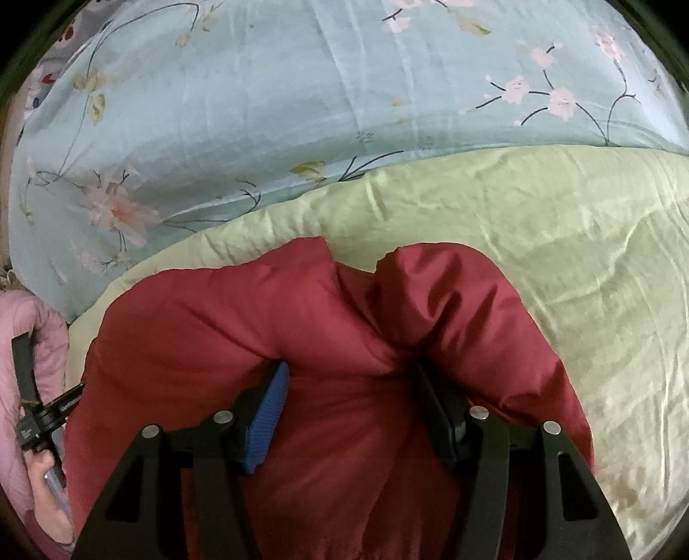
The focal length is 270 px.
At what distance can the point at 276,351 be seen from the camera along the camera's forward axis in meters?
0.12

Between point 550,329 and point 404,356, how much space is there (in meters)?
0.07

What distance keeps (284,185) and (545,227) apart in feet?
0.55

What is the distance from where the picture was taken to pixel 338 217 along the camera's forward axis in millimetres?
161

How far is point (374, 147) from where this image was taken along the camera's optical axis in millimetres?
146

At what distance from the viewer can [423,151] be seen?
0.14 meters

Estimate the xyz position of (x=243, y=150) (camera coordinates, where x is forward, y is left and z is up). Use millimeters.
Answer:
(142, 68, 92)

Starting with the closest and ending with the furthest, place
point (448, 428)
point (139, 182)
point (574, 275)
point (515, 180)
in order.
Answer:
point (448, 428) → point (574, 275) → point (515, 180) → point (139, 182)

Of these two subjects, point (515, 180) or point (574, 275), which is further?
point (515, 180)

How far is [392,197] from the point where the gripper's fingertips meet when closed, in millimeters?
99

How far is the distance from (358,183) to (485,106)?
9.8 centimetres

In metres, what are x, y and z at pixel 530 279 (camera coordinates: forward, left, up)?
(0.109, -0.089, 0.007)

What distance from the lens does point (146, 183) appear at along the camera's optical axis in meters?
0.15

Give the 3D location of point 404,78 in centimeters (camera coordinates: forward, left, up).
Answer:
(11.0, -3.0, 12.0)

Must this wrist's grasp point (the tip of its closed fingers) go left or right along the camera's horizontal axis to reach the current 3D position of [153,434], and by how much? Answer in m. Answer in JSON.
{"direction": "left", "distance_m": 0.063}

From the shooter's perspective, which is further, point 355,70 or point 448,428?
point 355,70

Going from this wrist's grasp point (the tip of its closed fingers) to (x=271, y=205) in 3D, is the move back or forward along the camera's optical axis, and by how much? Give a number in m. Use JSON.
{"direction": "forward", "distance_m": 0.051}

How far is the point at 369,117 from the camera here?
13.0cm

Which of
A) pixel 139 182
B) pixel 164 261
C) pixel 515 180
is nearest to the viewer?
pixel 515 180

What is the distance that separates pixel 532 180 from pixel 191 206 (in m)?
0.24

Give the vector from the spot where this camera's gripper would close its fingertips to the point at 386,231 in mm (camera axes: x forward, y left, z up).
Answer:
(20, -20, 72)

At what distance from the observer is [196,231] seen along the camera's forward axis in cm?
20.4

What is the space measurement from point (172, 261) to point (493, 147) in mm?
280

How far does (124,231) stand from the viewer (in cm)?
18.9

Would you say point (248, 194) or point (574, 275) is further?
point (248, 194)

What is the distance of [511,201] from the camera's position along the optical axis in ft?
0.41

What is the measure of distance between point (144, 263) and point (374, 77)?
27.8 centimetres
